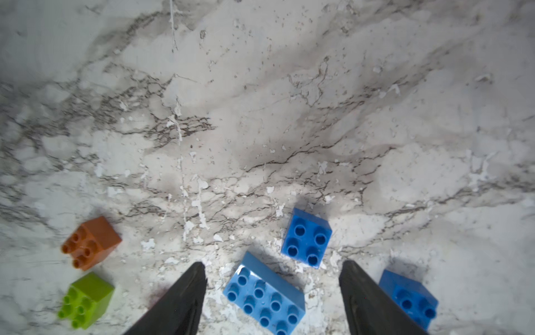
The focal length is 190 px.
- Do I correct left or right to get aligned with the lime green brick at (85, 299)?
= left
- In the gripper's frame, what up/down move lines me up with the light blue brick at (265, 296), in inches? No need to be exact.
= down: 3
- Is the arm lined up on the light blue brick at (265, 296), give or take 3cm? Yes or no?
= no
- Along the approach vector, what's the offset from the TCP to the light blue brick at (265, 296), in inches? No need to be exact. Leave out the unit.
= 1
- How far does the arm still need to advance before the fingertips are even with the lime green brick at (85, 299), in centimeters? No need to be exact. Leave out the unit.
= 4
